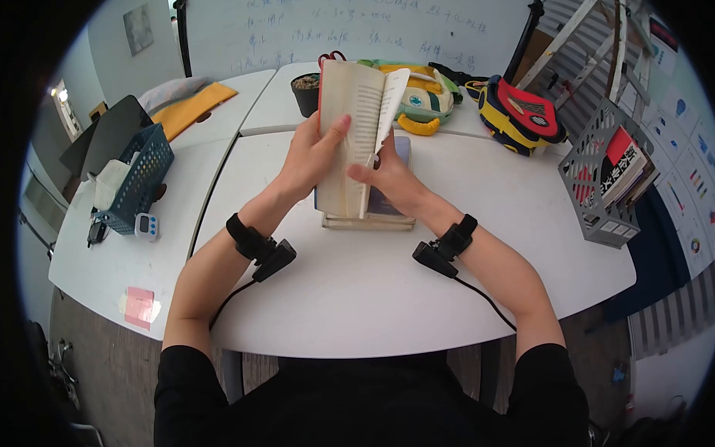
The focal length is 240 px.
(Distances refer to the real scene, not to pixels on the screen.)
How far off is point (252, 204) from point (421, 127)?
0.434 m

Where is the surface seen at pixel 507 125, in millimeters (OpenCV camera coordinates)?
(381, -260, 480)

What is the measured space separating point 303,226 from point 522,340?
38.4cm

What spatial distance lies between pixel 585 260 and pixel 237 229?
2.289 ft

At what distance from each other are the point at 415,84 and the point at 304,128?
0.487 metres

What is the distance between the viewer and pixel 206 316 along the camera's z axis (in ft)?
0.851

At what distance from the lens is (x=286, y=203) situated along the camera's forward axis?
0.271 meters

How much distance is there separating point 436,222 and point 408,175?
0.072 m

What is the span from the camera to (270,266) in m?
0.314

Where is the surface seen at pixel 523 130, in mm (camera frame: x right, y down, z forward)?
(418, -248, 459)

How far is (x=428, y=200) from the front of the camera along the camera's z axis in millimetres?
294

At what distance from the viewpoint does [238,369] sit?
1.151ft

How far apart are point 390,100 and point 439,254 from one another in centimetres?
22.4

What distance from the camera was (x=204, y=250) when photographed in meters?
0.254

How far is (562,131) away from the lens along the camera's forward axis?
42.6 centimetres

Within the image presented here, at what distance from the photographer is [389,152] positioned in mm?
315

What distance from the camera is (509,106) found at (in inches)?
18.35

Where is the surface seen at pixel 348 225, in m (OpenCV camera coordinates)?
(-0.015, 0.004, 0.385)
